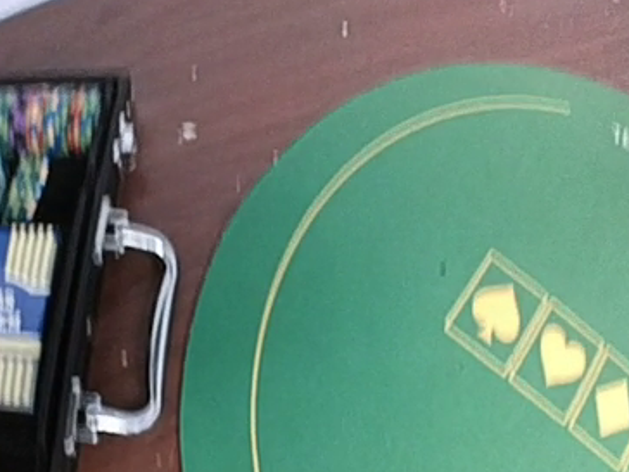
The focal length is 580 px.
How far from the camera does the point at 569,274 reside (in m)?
0.330

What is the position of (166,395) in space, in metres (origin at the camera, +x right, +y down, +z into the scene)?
(-0.073, 0.078, 0.273)

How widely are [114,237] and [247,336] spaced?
8.4 centimetres

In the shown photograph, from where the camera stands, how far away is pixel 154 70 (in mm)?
363

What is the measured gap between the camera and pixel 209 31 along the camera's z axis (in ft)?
1.258

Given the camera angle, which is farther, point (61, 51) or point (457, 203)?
point (61, 51)

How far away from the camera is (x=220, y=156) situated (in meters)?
0.338

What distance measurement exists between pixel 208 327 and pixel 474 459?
0.503 feet

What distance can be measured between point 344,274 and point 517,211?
0.119 metres

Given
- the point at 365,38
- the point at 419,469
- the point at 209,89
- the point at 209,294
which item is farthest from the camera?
the point at 365,38

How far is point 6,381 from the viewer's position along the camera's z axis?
0.792 feet

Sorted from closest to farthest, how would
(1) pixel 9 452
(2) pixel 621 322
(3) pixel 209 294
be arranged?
1. (1) pixel 9 452
2. (3) pixel 209 294
3. (2) pixel 621 322

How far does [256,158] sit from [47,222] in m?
0.125

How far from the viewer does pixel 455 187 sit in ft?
1.131

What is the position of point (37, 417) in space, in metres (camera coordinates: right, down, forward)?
(-0.128, 0.082, 0.238)

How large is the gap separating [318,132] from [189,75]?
0.307ft

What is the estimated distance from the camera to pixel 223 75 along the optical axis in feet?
1.202

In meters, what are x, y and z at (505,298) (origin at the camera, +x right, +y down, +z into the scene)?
(0.108, 0.033, 0.317)

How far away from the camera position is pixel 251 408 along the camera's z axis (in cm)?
27.4

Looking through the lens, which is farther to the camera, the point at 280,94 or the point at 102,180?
the point at 280,94

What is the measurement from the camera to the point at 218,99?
1.170 ft

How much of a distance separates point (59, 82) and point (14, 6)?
14.6cm
